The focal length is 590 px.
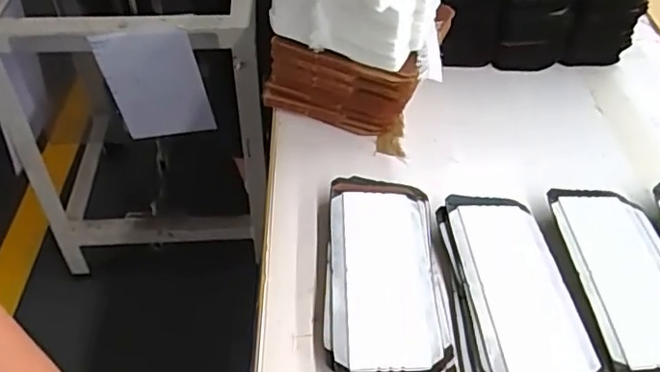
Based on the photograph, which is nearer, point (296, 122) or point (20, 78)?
point (296, 122)

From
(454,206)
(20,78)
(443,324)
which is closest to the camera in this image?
(443,324)

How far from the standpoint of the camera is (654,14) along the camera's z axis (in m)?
0.719

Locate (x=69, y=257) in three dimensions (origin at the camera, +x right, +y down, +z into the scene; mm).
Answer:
(-538, 147, 1234)

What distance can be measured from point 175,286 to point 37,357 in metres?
0.934

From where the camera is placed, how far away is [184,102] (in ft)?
3.129

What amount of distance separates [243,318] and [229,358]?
0.321ft

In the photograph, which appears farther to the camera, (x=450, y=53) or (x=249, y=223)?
(x=249, y=223)

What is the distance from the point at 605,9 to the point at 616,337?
1.150ft

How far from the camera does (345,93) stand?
52.9 centimetres

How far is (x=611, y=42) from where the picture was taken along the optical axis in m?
0.627

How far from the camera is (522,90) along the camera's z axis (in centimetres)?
61.7

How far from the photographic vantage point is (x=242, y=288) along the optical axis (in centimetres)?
125.9

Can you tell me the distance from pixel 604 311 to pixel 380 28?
26.6cm

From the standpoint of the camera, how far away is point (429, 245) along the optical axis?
0.466m

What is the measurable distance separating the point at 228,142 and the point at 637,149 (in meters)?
0.814

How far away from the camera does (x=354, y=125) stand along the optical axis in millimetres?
565

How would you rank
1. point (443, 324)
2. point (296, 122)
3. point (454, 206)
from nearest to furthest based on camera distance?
point (443, 324) < point (454, 206) < point (296, 122)

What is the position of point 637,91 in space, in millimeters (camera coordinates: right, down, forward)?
(329, -102, 623)

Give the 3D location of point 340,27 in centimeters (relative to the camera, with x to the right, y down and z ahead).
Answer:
(0.9, -12.9, 47.3)

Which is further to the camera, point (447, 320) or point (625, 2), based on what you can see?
point (625, 2)

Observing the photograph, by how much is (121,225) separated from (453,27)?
0.841m

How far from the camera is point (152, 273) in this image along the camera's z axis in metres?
1.260
